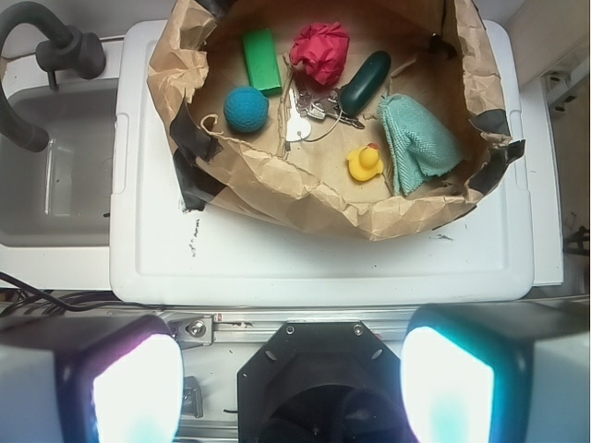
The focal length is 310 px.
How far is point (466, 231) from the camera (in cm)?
29.4
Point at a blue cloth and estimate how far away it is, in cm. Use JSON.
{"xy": [417, 142], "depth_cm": 26.6}
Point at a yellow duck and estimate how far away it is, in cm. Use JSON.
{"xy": [367, 163], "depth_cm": 28.2}
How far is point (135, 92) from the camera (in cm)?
30.0
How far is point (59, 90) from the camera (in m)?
0.308
